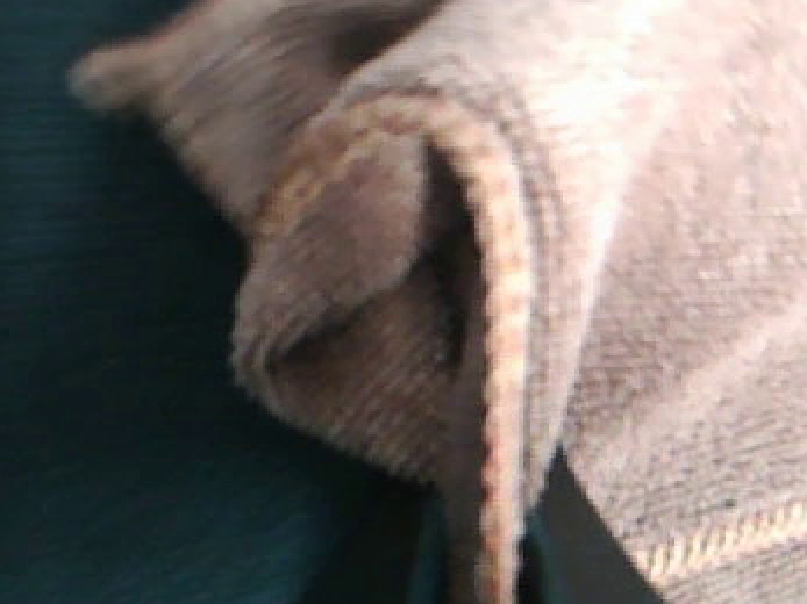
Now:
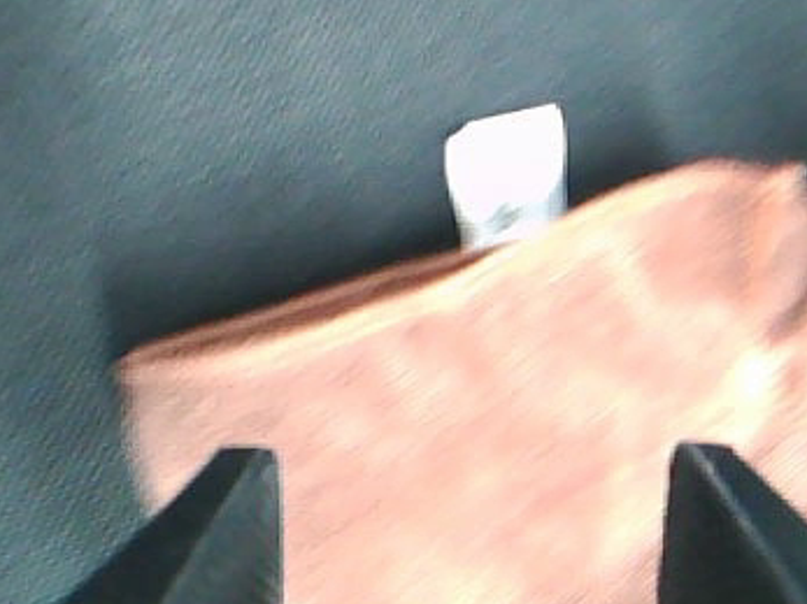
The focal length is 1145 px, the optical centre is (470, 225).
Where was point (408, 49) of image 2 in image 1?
out of view
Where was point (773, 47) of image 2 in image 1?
out of view
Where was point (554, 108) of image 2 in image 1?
out of view
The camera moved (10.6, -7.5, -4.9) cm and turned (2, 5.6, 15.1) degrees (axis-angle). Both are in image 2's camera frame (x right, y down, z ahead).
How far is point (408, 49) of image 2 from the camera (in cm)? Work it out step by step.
Same point in image 1: out of view, so can't triangulate
Depth by eye ≈ 24.8 cm
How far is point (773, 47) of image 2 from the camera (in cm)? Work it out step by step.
Same point in image 1: out of view, so can't triangulate
Depth by eye ≈ 30.3 cm
